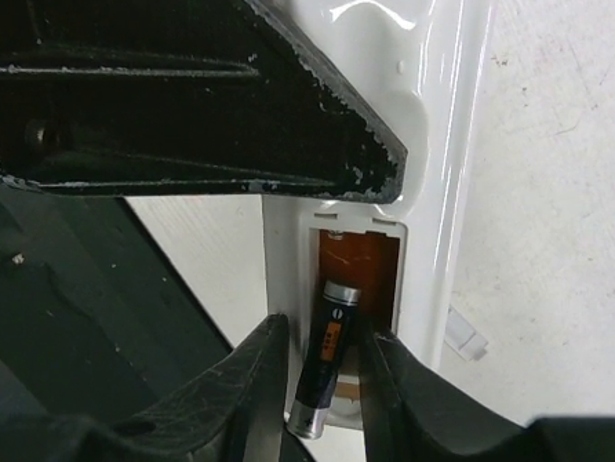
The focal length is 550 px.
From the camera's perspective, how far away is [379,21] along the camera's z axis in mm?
102

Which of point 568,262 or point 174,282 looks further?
point 568,262

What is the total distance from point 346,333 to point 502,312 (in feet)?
1.030

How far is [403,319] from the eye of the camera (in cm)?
13.1

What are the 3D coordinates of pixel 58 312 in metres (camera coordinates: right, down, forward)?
(-0.172, 0.057, 0.380)

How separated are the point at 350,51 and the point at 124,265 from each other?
1.010 feet

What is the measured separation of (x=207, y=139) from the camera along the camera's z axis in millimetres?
111

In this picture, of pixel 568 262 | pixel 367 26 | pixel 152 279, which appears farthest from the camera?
pixel 568 262

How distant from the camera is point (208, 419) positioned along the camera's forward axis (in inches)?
2.92

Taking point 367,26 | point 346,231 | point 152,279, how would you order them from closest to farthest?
point 367,26 → point 346,231 → point 152,279

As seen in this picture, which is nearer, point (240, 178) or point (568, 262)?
point (240, 178)

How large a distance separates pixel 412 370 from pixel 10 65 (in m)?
0.093

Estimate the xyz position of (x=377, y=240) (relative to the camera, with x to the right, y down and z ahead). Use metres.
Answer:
(0.017, 0.002, 0.128)

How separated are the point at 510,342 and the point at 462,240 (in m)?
0.098

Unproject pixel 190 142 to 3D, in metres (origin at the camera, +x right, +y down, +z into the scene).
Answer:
(-0.023, -0.018, 0.112)

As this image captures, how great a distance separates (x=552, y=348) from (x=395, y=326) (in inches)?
13.82

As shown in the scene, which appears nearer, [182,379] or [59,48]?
[59,48]

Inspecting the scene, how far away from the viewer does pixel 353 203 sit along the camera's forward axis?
0.120 metres

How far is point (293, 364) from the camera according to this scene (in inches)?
5.75

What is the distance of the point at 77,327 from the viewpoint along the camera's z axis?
38.4 centimetres

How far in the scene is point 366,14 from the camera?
102 mm

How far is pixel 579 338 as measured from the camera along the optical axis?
16.85 inches

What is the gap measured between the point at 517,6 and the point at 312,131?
0.319 meters
